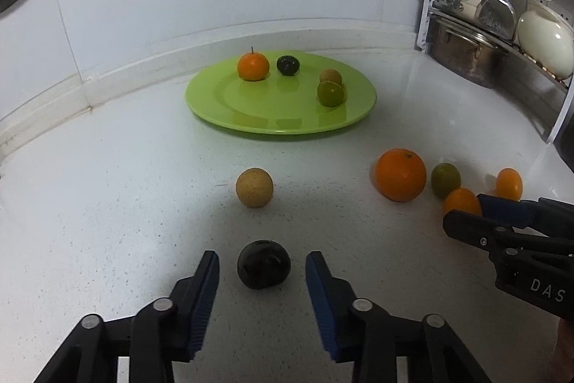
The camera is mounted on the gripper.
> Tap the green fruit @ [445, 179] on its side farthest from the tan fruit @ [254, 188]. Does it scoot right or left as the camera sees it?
left
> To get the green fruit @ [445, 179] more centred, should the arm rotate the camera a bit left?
no
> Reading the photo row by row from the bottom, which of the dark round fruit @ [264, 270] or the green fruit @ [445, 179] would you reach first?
the dark round fruit
